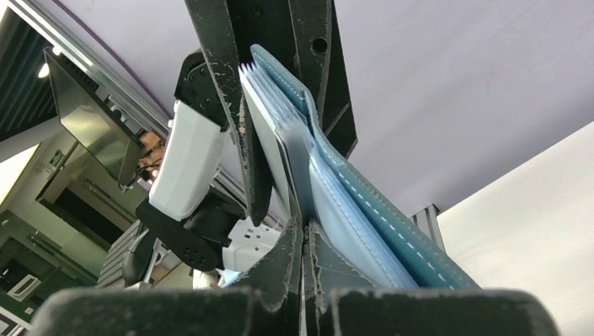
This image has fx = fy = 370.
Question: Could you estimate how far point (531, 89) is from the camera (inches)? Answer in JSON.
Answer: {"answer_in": 23.8}

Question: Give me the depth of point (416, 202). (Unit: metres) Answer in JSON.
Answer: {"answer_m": 0.748}

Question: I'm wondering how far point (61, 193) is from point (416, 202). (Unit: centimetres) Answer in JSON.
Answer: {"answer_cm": 515.7}

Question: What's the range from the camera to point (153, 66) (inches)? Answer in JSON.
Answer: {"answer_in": 28.0}

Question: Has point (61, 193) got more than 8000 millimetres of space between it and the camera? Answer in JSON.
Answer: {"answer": false}

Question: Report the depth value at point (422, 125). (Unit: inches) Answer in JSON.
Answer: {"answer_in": 26.4}

